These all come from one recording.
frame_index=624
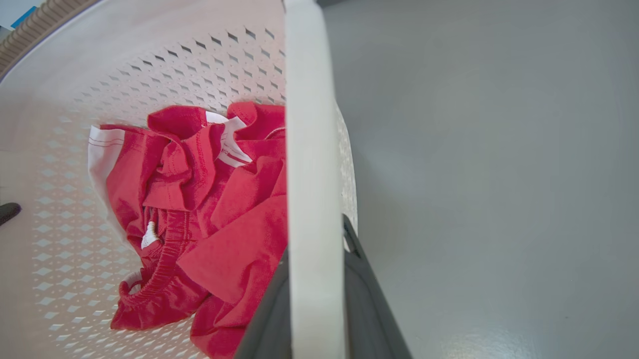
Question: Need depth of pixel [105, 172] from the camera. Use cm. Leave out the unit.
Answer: 22.5

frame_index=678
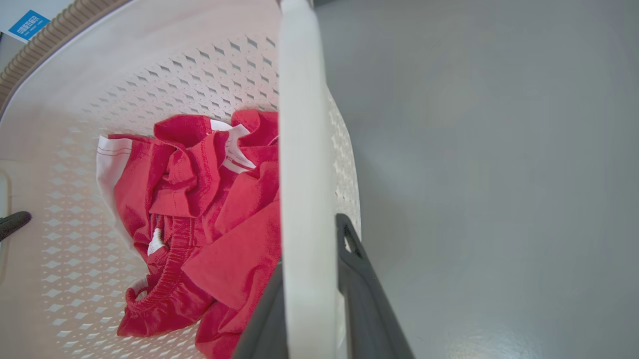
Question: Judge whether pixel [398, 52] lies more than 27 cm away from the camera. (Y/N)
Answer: N.

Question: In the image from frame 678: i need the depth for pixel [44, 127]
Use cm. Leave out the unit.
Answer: 17.5

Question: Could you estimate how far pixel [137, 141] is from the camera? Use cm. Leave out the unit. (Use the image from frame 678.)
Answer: 22.5

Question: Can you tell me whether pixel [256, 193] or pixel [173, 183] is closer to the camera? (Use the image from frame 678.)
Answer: pixel [256, 193]

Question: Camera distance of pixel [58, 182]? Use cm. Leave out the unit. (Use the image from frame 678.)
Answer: 20.5

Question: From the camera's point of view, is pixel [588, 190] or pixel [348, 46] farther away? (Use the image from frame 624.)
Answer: pixel [348, 46]

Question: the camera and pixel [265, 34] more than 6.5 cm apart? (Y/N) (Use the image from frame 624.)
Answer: Y.

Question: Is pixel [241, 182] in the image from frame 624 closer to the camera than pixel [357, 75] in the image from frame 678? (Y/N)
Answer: Y.

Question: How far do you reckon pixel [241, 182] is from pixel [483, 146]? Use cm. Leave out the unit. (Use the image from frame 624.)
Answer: 16.3

